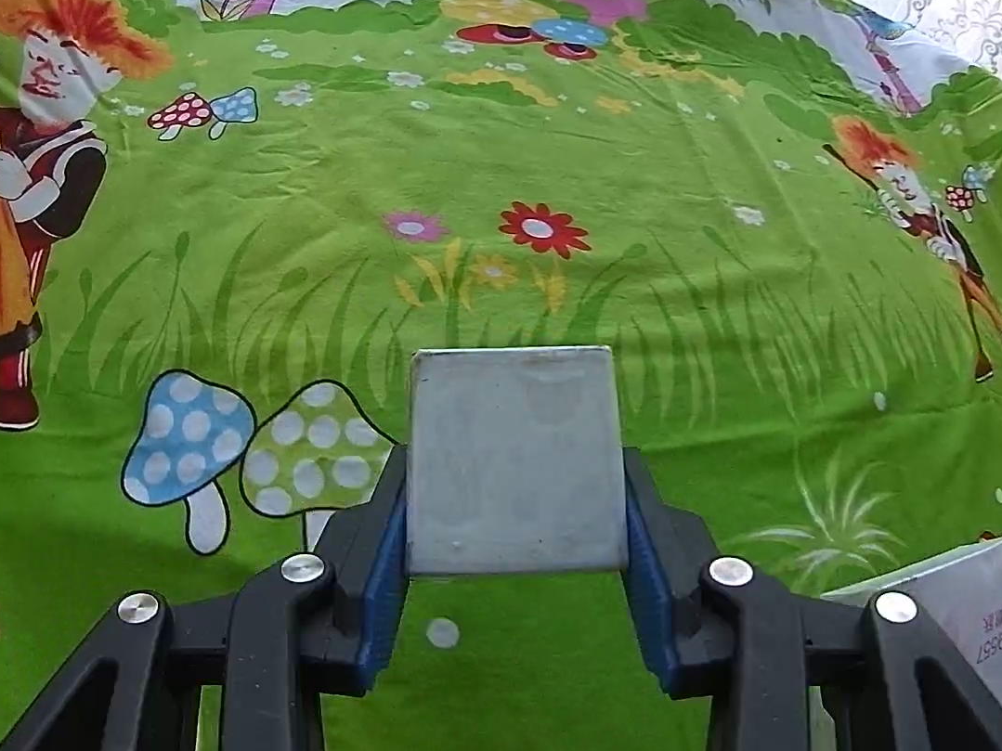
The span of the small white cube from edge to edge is 3.9 centimetres.
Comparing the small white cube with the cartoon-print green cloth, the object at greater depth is the cartoon-print green cloth.
